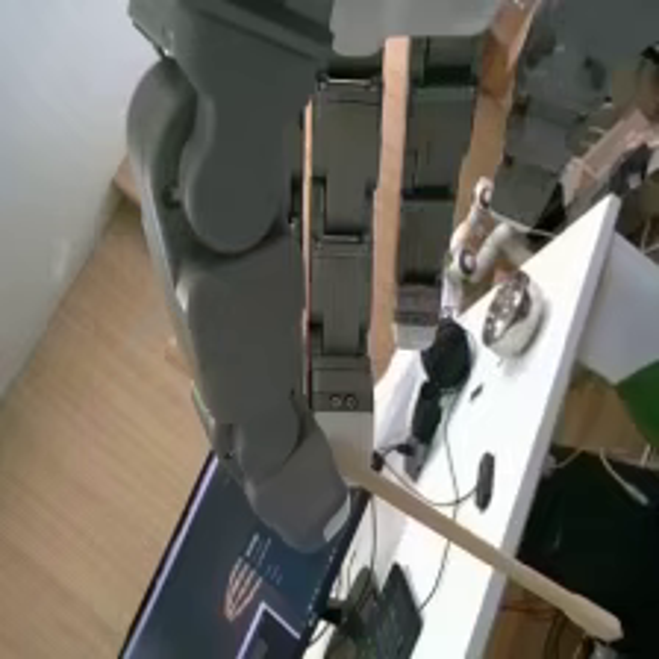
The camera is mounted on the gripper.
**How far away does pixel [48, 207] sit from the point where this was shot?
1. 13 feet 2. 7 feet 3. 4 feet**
2.

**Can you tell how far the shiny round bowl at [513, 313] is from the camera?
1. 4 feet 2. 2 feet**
2.

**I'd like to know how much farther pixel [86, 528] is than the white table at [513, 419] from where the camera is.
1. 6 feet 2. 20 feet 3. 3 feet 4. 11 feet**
1.

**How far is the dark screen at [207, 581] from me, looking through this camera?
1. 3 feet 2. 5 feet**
1.

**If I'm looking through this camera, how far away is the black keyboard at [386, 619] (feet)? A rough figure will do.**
2 feet

